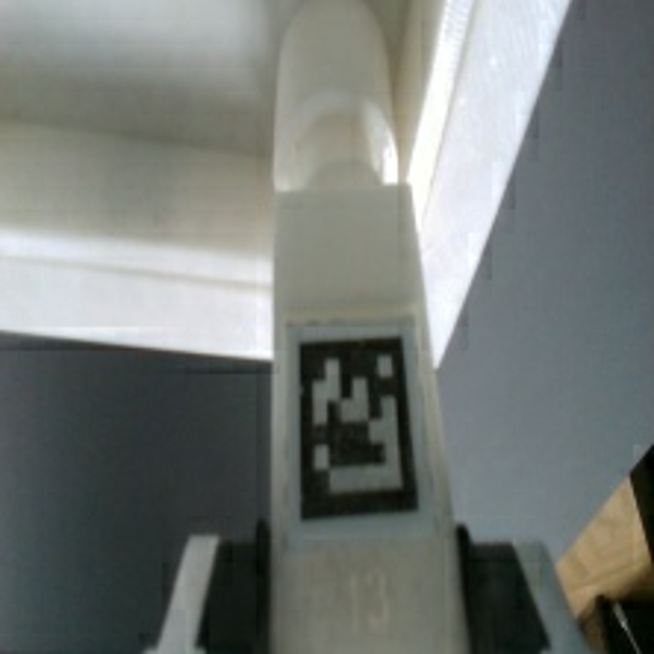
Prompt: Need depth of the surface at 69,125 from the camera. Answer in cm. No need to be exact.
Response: 14 cm.

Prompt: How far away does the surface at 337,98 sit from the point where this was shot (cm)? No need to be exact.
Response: 10 cm.

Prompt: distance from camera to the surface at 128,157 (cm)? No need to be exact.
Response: 14 cm.

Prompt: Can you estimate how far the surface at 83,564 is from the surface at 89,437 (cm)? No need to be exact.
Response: 9 cm.

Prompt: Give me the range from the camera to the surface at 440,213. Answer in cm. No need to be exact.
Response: 13 cm.

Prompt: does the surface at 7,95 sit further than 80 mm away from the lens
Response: Yep.

